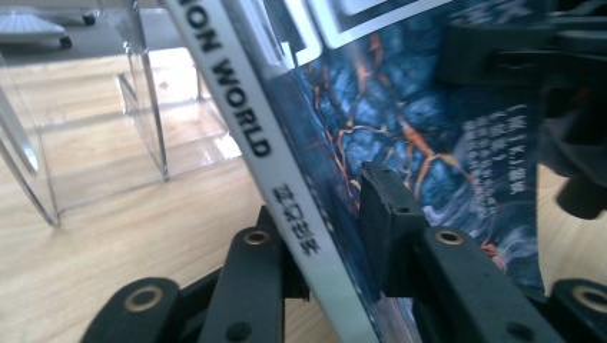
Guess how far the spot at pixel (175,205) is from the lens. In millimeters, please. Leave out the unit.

247

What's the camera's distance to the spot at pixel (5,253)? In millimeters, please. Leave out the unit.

197

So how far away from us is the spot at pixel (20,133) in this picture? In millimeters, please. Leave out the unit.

199

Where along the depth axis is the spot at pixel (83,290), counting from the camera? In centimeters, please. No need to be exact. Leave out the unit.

19

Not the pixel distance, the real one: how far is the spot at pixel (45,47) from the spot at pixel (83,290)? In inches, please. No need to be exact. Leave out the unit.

75

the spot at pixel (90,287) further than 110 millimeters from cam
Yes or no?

Yes.

